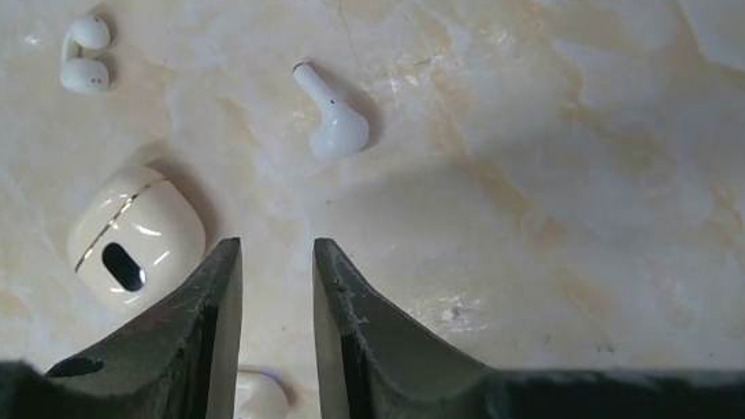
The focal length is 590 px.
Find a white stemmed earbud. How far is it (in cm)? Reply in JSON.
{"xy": [85, 80], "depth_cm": 21.0}
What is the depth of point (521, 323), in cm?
17.2
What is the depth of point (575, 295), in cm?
16.4
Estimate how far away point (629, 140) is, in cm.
15.1
